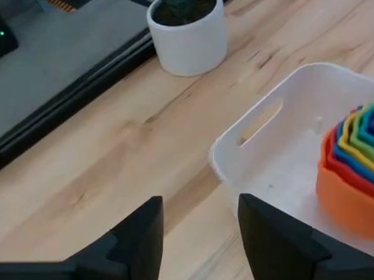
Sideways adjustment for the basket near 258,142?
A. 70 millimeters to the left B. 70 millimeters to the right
B
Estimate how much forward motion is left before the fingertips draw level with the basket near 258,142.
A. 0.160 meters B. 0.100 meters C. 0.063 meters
A
